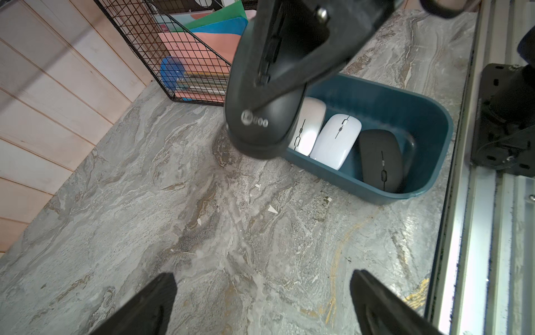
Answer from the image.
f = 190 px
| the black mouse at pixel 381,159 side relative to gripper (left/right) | right |
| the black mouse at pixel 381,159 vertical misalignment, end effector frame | down by 1.0 in |
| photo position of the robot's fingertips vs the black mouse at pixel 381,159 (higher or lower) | lower |
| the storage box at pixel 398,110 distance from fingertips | 13.2 in |
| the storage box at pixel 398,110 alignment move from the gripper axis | right by 8.7 in; up by 1.3 in |
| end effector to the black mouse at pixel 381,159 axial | 7.8 in |
